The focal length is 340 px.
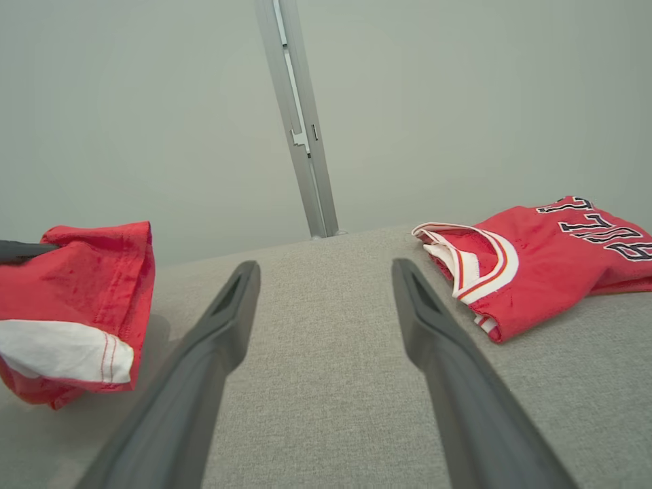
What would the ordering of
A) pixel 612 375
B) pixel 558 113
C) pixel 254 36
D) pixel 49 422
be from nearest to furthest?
pixel 612 375 → pixel 49 422 → pixel 254 36 → pixel 558 113

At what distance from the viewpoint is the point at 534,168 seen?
0.768 m

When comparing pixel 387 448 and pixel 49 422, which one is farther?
pixel 49 422

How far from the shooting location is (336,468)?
0.210 m

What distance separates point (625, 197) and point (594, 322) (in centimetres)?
74.2

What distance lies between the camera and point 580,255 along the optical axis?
0.302 m

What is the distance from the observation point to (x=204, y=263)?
1.689 ft

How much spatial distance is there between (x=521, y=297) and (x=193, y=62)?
719 mm

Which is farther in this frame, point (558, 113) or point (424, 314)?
point (558, 113)

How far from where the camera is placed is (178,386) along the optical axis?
6.4cm

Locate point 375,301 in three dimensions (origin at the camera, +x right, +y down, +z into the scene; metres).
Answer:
(0.050, 0.058, 0.340)

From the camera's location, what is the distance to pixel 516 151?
2.468 ft

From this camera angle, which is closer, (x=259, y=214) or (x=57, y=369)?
(x=57, y=369)

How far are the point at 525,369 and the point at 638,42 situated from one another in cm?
80.4

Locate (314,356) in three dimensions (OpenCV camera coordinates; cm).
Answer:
(-1.1, 9.8, 28.8)

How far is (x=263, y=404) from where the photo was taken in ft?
0.837

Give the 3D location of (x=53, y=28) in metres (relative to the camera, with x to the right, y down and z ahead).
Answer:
(-0.561, -0.445, 0.631)

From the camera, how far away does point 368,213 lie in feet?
2.694

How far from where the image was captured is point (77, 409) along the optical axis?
11.04 inches

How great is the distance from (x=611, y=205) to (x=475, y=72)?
1.558 ft

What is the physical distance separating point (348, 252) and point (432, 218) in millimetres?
439

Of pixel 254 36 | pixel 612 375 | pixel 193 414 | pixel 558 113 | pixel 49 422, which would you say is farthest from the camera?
pixel 558 113

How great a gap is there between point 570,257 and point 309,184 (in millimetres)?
567
